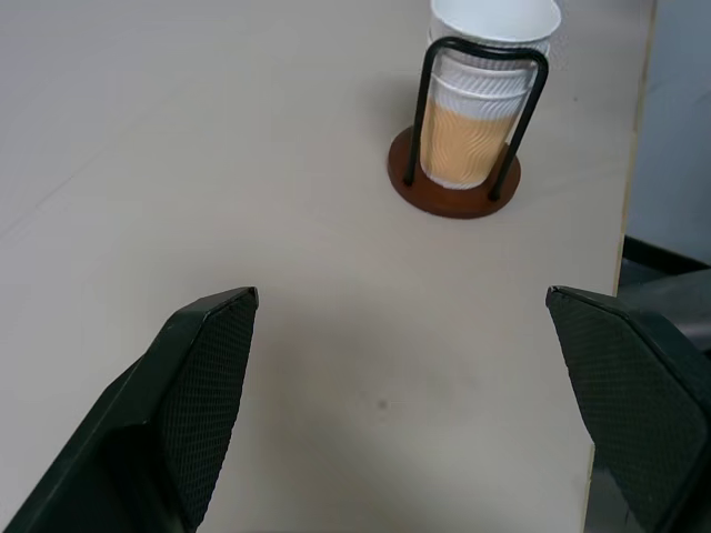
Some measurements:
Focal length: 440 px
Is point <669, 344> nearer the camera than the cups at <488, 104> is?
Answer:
yes
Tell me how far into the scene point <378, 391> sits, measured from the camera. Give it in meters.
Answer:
0.236 m
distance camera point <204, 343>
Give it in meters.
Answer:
0.073 m
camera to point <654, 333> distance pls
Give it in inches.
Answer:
2.8 in
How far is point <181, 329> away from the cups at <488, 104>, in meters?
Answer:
0.246 m
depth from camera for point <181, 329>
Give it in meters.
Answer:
0.074 m
